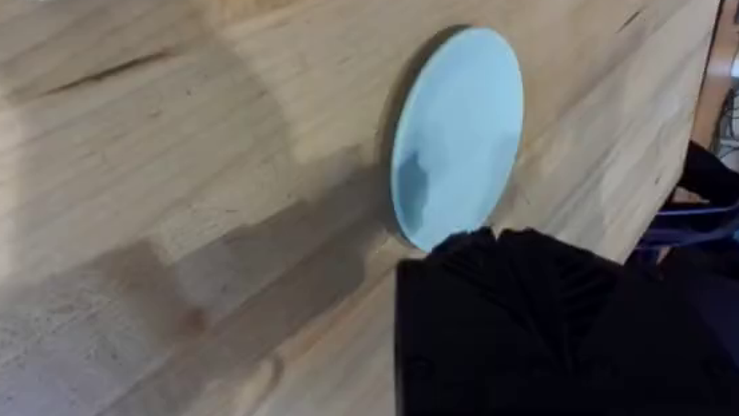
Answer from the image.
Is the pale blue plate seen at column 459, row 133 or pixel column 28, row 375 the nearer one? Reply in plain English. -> Checking the pale blue plate seen at column 459, row 133 against pixel column 28, row 375, the one with less depth is pixel column 28, row 375.
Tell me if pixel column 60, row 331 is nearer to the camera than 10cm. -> no
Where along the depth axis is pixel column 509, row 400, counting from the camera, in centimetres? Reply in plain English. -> The z-distance from the camera to pixel column 509, row 400 is 11.4cm.
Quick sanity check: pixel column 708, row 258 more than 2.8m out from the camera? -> no
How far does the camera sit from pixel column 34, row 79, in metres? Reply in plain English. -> The range from the camera to pixel column 34, row 79 is 0.115m.
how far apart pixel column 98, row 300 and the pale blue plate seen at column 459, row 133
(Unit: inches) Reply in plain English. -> Going straight from pixel column 98, row 300 to the pale blue plate seen at column 459, row 133 covers 6.8in.
